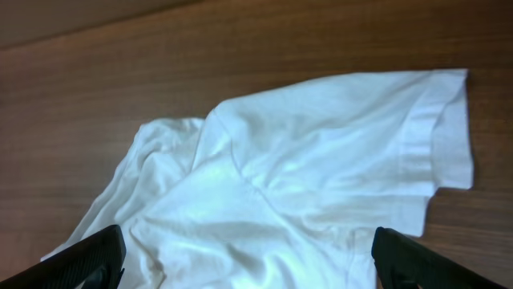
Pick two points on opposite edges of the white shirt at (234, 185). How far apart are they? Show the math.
Actual size ≈ 35.2 cm
Edge pixels: (104, 191), (471, 176)
Apparent size = sqrt((471 - 104)^2 + (191 - 176)^2) = 367 px
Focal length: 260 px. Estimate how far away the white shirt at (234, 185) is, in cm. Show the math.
Distance = focal length * actual size / apparent size = 260 * 35.2 / 367 = 24.9 cm
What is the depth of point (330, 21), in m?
0.250
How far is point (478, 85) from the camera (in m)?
0.203
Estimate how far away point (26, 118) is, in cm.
36.3
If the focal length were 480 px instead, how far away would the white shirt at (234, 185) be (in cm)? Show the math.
Distance = focal length * actual size / apparent size = 480 * 35.2 / 367 = 46.0 cm
